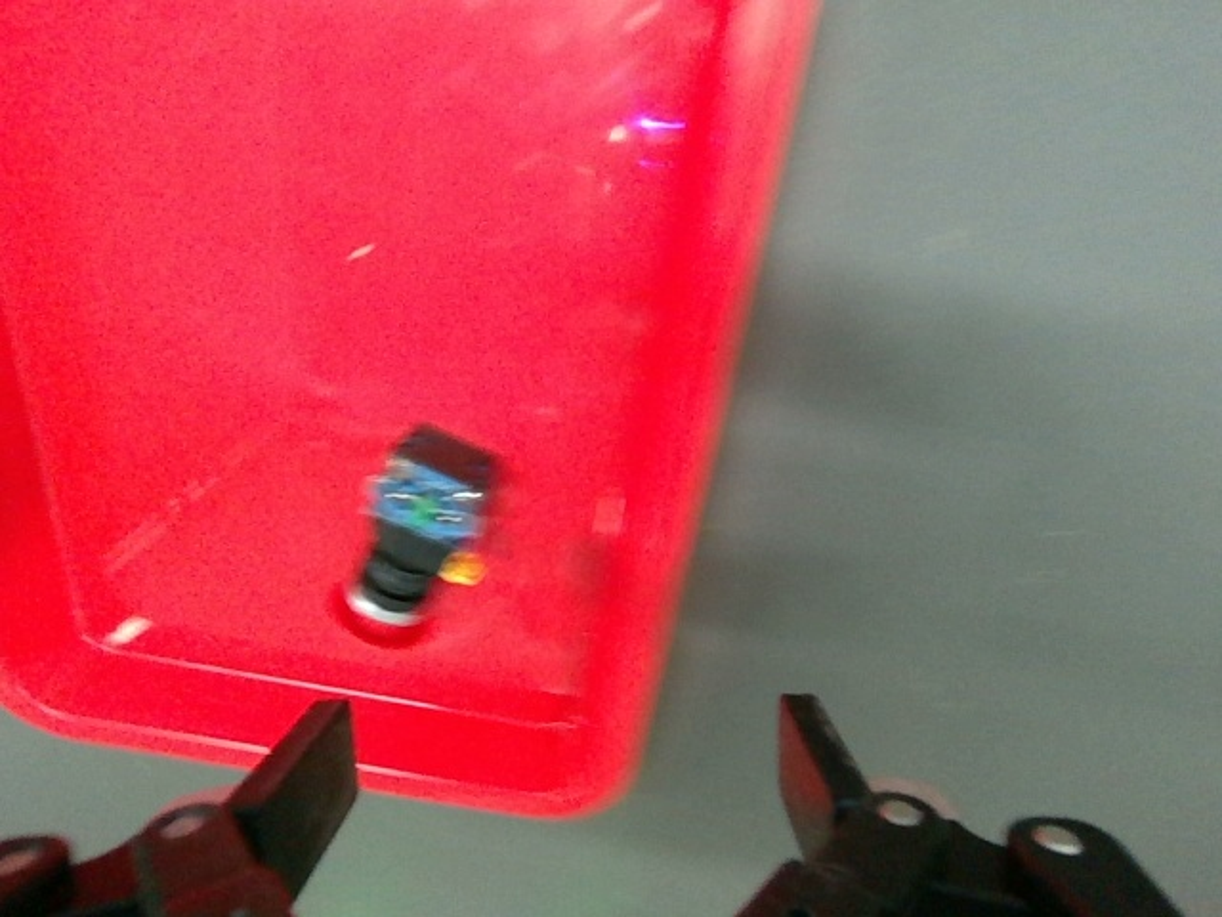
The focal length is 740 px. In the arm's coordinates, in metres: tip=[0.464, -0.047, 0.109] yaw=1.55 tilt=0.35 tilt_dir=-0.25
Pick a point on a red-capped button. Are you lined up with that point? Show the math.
Red-capped button: pixel (424, 526)
Spot straight below the gripper: (612, 506)
Gap right in the image: about -0.060 m
Gap up in the image: about 0.007 m (as if seen from straight overhead; perspective puts the point's pixel below the landing spot)
Image right, in the arm's axes = (cos(yaw), sin(yaw)) = (cos(1.55), sin(1.55)) = (0.021, 1.000)
Image up, in the arm's axes = (-sin(yaw), cos(yaw)) = (-1.000, 0.021)
Move = gap right * image right + gap up * image up = -0.060 * (0.021, 1.000) + 0.007 * (-1.000, 0.021) = (-0.008, -0.060) m
Target = tip + move = (0.464, -0.047) + (-0.008, -0.060) = (0.456, -0.107) m
Length of the move = sqrt((-0.008)^2 + (-0.060)^2) = 0.061 m
Lined up (within 0.02 m)? 0.061 >= 0.02, so no
